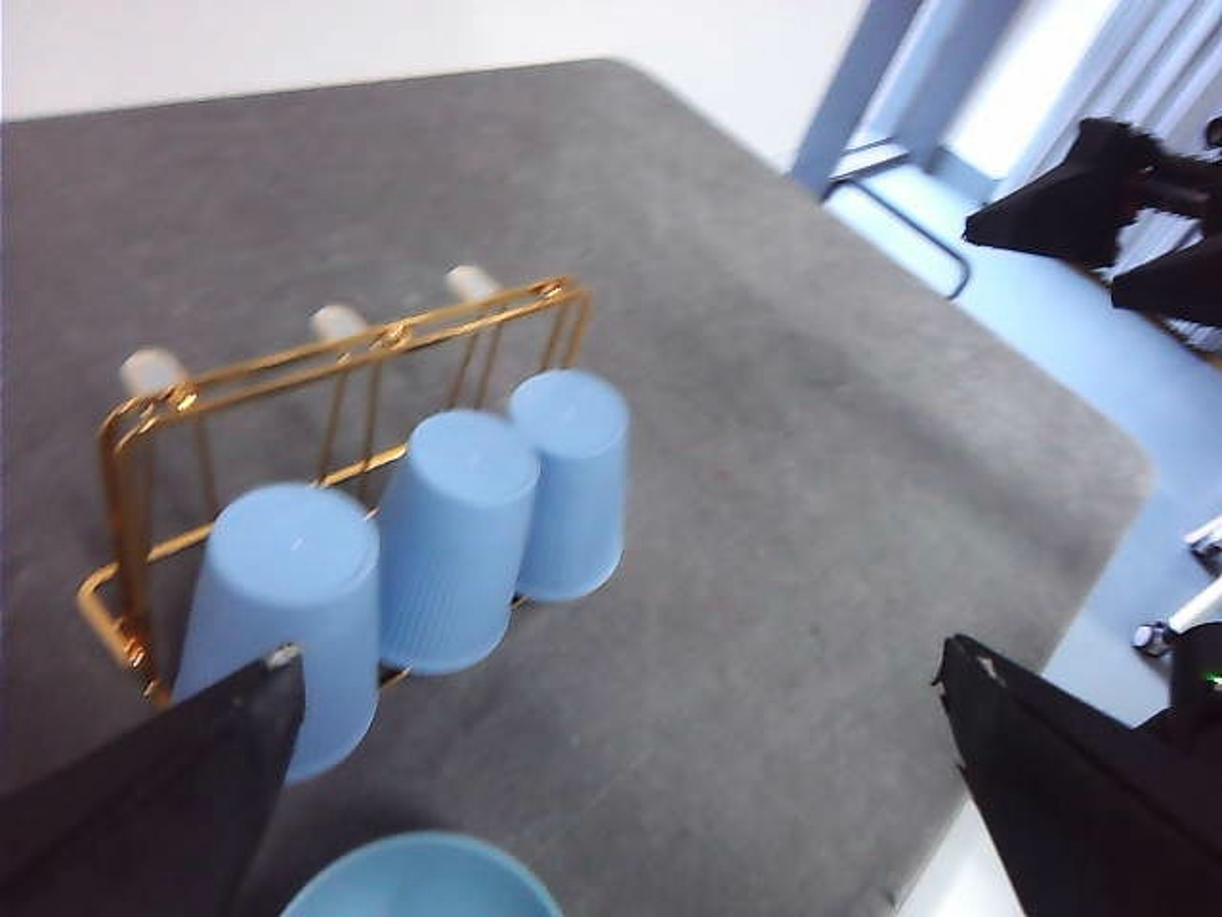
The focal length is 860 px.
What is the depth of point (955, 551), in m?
0.69
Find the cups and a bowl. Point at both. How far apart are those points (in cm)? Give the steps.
Cups: at (457, 535), depth ~ 36.2 cm
Bowl: at (421, 879), depth ~ 36.1 cm
Gap across the image ~ 14.3 cm
Depth gap = 36.2 - 36.1 = 0.1 cm
Total distance = sqrt(gap across the image**2 + depth gap**2) = sqrt(14.3**2 + 0.1**2) = 14.3 cm
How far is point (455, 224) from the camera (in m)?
0.75
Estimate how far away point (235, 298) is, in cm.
60.4
